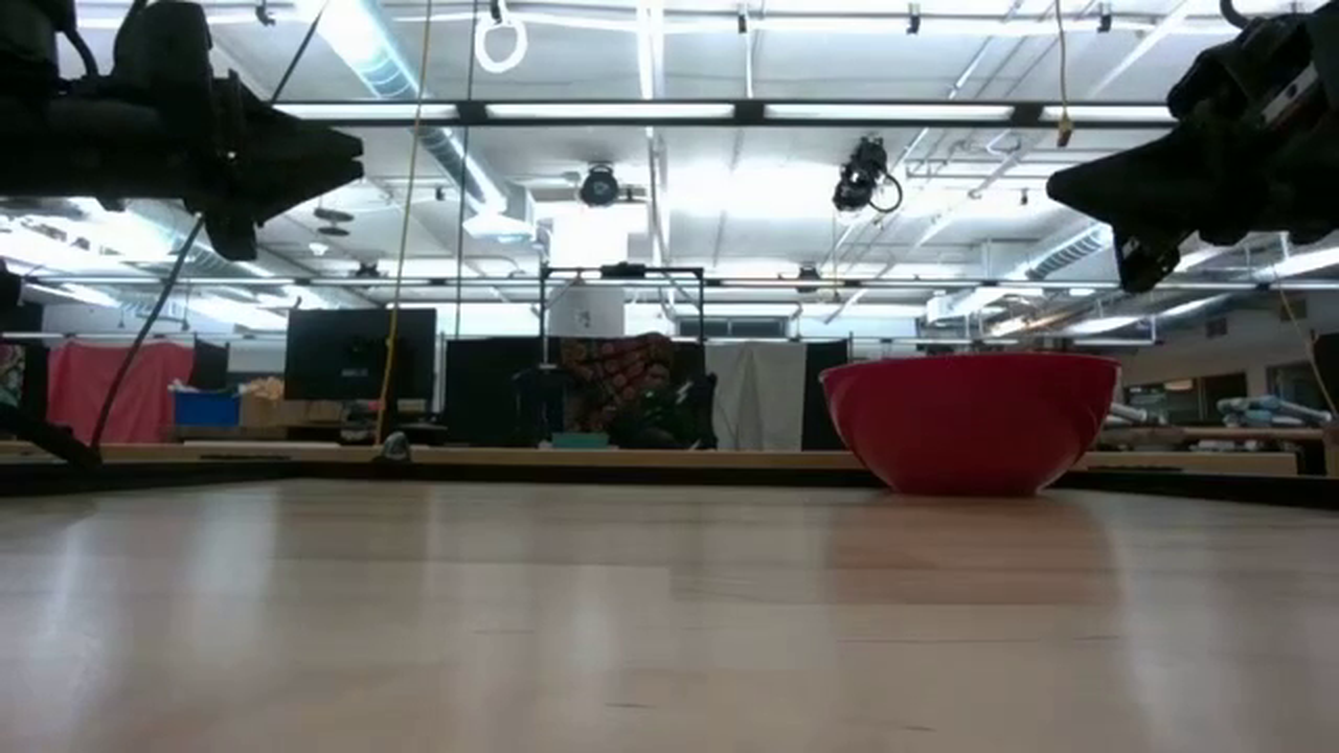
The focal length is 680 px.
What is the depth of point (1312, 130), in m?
0.296
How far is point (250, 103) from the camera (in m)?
0.411
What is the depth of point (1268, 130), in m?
0.336
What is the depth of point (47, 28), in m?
0.393
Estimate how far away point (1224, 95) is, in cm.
38.7
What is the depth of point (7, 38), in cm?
37.1
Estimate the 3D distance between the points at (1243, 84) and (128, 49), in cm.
63.3
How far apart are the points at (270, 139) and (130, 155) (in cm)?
7.2
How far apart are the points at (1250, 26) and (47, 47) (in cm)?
67.3
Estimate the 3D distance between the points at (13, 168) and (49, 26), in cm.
9.5
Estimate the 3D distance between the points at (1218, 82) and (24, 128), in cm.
65.9
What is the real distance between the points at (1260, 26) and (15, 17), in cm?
67.4
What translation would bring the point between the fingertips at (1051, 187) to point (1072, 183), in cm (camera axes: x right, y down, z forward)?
0.6, 0.0, -1.0
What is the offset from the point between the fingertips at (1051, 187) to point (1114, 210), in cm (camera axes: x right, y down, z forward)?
3.4, 1.4, -0.4
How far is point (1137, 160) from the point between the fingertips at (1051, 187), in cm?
4.2
